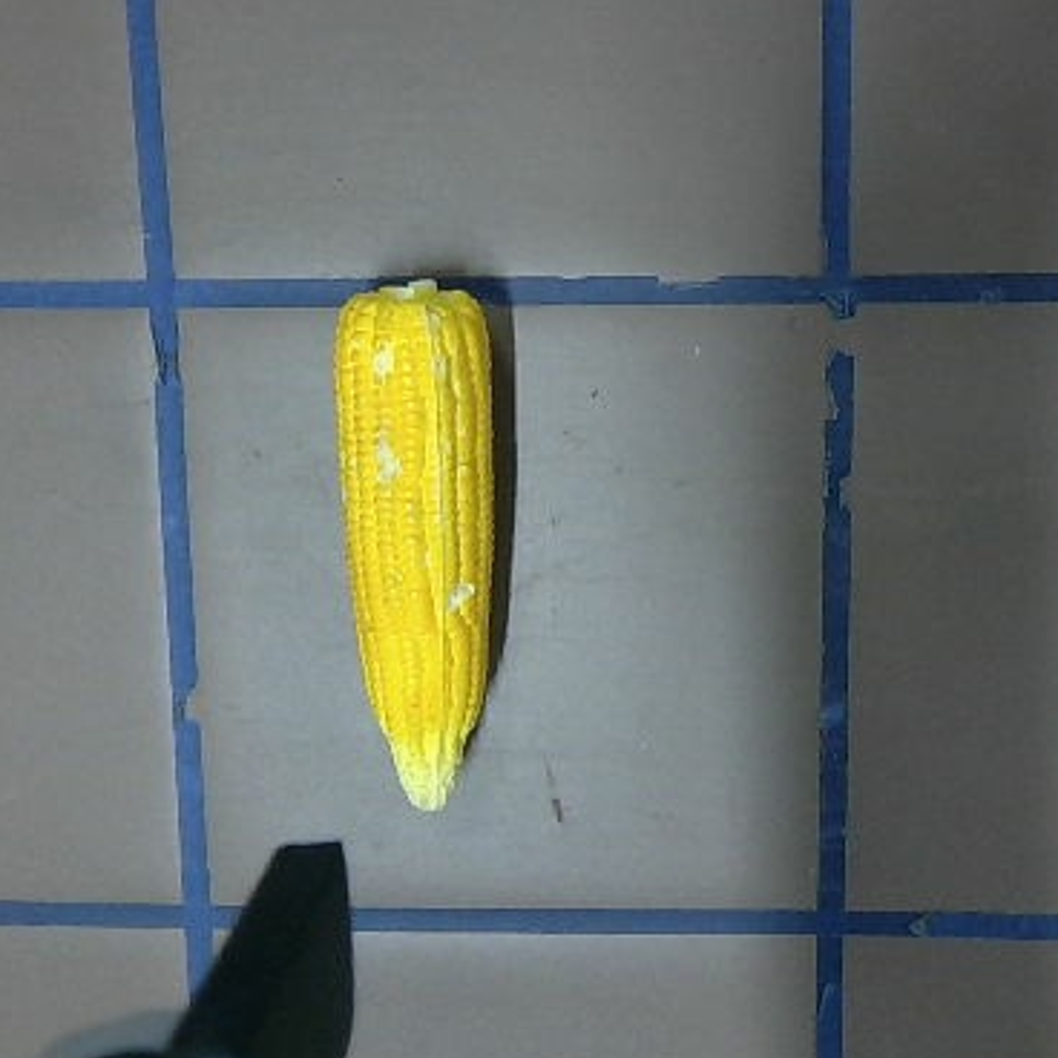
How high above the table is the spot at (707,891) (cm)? 0.0
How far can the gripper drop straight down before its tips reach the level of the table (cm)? 31.6
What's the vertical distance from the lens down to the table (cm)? 46.6
